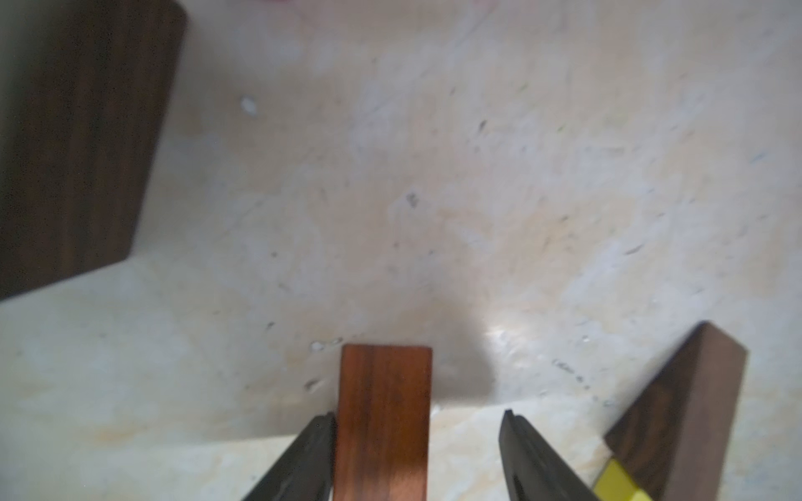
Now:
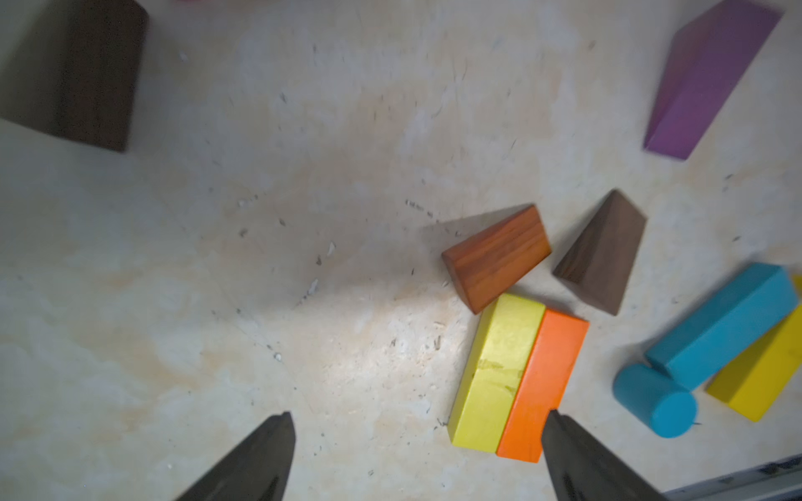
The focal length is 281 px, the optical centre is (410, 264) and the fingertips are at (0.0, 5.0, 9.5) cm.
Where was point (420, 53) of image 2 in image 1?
[642, 158]
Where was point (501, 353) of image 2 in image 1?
out of view
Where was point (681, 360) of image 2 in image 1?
out of view
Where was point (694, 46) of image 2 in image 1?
out of view
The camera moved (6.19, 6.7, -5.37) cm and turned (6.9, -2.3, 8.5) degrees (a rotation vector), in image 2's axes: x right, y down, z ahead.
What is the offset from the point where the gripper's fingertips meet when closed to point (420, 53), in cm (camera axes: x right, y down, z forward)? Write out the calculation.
Same point in image 1: (642, 158)
Lens distortion: small
Corrected for the turn = (642, 158) rotated by (-6.9, 2.3, -8.5) degrees = (635, 159)
Shift in x = 635 - 420 = 215 px
Pixels from centre = 635 - 410 = 225 px
Depth = (focal length * move right - pixels from centre * move ahead) / shift = (281 * 6.19 - 225 * (-5.37)) / 215 = (1739.39 - (-1208.25)) / 215 = 2947.64 / 215 = 13.7 cm
Right of the camera ~ 0.5 cm
Down from the camera ~ -9.7 cm
From the fingertips = (right, down, depth) - fingertips = (0.5, -9.7, 13.7) - (0.0, 5.0, 9.5) = (0.5, -14.7, 4.2) cm
Between the fingers? no
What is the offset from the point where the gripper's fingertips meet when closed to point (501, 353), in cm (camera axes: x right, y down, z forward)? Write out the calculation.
Same point in image 1: out of view, so can't triangulate
Estimated depth ~ 15.3 cm
Right of the camera ~ 4.9 cm
Down from the camera ~ 4.5 cm
From the fingertips = (right, down, depth) - fingertips = (4.9, 4.5, 15.3) - (0.0, 5.0, 9.5) = (4.9, -0.5, 5.8) cm
Between the fingers? no
